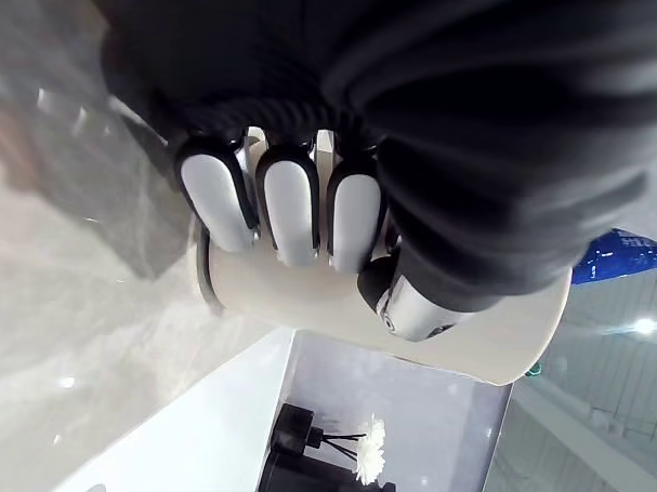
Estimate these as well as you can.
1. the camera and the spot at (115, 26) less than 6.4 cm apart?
No
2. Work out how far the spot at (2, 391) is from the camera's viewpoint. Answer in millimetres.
78 mm
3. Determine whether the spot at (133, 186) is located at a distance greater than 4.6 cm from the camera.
Yes
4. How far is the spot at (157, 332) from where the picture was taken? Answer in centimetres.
14.4 cm
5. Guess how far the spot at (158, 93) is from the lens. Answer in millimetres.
115 mm
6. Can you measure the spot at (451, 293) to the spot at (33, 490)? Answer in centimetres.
13.1 cm
